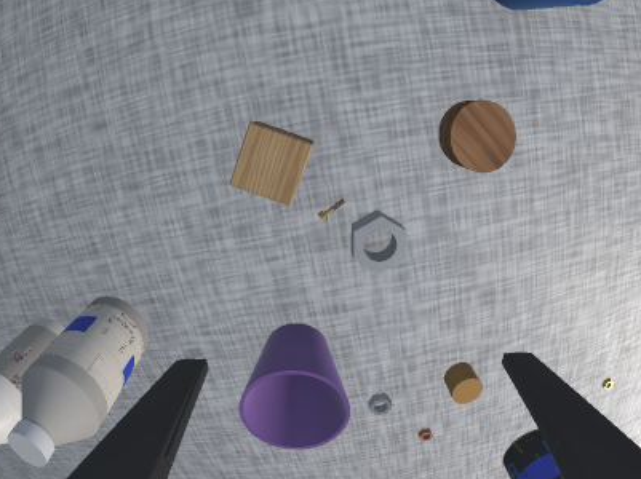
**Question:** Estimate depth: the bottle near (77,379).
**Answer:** That's 0.220 m.

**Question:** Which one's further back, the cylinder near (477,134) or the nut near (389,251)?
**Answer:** It would be the nut.

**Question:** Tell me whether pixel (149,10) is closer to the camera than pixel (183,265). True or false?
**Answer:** True

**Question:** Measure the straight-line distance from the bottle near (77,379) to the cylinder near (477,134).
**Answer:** It's about 0.320 m.

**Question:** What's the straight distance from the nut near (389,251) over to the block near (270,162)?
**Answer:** Best guess: 0.115 m.

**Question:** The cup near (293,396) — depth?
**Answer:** Maybe 0.316 m.

